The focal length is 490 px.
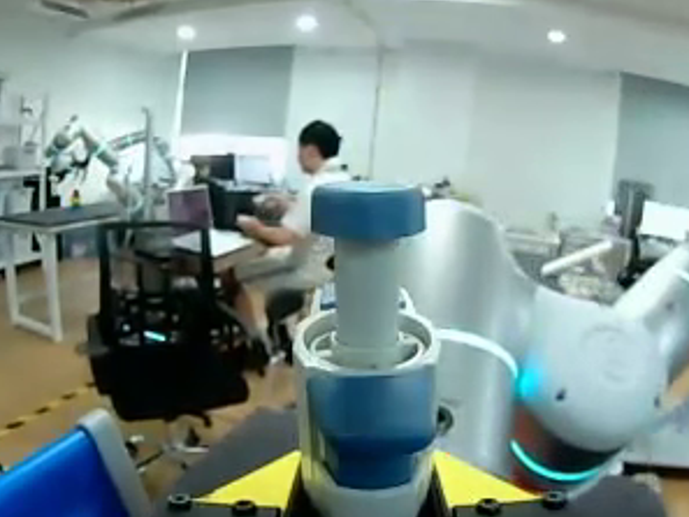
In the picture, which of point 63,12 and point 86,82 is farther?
point 86,82

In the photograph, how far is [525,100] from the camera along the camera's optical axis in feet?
15.676

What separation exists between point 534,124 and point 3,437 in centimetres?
516.3

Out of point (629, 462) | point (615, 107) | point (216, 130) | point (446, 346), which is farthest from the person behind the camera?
point (216, 130)

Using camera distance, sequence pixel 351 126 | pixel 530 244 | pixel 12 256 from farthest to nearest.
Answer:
pixel 351 126 > pixel 530 244 > pixel 12 256

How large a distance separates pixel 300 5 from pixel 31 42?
2764 millimetres

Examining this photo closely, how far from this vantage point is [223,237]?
7.981ft

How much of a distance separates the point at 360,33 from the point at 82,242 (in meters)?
3.653

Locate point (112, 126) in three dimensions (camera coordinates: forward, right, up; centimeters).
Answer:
(524.6, -275.7, 157.6)

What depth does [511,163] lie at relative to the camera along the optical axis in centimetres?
490.8

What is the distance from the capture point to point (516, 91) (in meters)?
4.789

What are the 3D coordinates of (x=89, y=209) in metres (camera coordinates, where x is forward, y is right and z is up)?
(3.109, -1.784, 0.347)

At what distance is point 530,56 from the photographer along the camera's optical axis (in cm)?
468.2

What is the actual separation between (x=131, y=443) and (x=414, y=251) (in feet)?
6.187

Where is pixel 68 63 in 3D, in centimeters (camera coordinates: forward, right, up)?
(442.0, -298.9, 211.3)

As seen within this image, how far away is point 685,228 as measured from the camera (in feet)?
14.175

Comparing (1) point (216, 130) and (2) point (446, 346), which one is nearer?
(2) point (446, 346)

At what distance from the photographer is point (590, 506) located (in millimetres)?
583

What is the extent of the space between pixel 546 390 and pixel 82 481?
11.29 inches

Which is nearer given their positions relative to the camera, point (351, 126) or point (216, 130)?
point (351, 126)

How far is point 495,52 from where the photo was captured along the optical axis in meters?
4.787

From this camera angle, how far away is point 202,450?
173.1 centimetres

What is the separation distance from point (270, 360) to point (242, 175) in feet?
11.823
